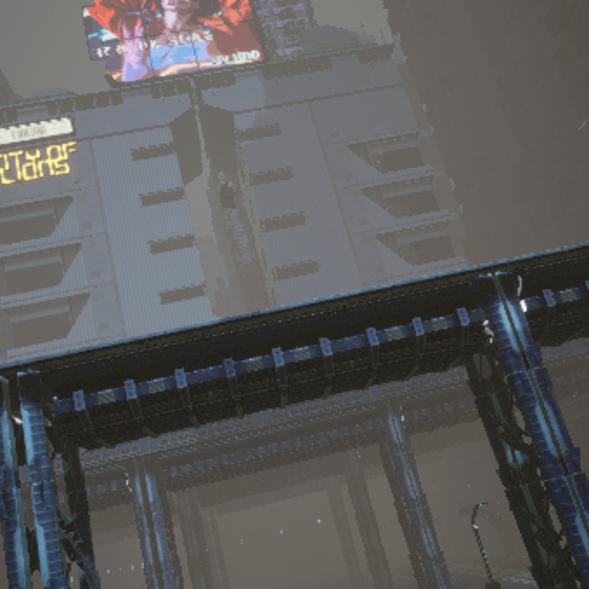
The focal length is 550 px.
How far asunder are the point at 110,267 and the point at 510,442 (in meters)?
52.3

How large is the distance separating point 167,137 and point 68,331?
25372 mm

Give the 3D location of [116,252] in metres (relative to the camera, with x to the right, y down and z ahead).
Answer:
(-19.16, -4.11, 61.46)

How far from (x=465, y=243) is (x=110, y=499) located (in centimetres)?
5222

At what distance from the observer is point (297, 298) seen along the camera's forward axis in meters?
60.0

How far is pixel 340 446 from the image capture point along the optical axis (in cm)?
2943

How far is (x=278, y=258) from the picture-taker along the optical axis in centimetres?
6187

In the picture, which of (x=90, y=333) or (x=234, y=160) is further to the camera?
(x=234, y=160)

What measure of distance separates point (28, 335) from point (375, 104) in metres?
47.6

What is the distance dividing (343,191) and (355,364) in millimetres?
52278

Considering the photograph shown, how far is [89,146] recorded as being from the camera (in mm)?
66912

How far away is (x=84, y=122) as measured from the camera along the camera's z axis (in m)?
68.3

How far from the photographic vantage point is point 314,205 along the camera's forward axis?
213ft

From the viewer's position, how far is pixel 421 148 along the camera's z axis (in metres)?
72.6

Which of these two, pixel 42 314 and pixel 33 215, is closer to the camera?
pixel 42 314

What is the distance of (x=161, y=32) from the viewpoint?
74.2m

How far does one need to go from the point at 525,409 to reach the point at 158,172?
57.9 meters

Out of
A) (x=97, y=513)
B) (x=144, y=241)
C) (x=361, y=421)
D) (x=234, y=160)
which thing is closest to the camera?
(x=361, y=421)

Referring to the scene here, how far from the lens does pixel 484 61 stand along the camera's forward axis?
69.2 m

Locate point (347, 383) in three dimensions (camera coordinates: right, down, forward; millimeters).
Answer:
(1580, 2743, 16383)

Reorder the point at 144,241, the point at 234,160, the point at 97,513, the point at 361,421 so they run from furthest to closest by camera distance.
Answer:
1. the point at 234,160
2. the point at 144,241
3. the point at 97,513
4. the point at 361,421

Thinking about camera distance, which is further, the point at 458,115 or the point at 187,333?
the point at 458,115

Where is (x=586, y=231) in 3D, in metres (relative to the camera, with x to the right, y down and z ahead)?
(25.28, -5.07, 49.70)
